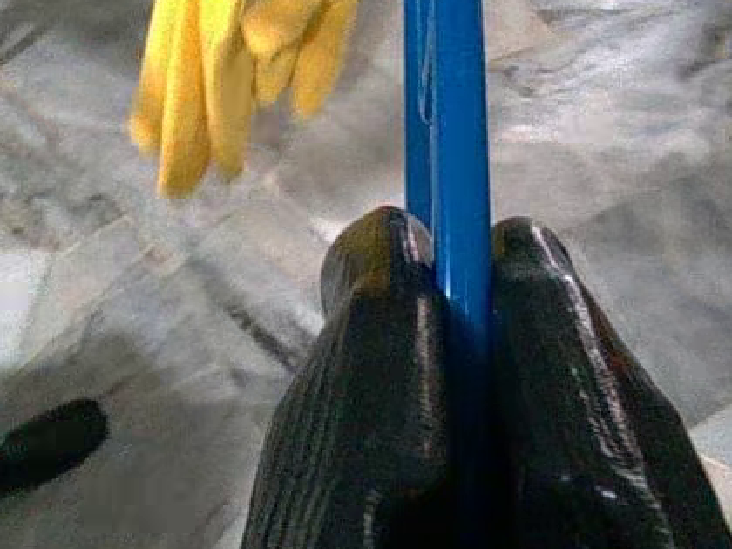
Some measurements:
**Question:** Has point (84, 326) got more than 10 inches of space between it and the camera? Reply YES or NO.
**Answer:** YES

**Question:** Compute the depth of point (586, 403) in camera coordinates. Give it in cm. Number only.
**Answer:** 6.3

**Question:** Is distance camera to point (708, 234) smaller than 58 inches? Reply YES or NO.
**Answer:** YES

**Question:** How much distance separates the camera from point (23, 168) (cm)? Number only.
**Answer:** 91.3

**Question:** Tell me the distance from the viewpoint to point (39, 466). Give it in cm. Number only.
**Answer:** 73.6

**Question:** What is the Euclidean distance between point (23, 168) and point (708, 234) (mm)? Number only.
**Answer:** 897

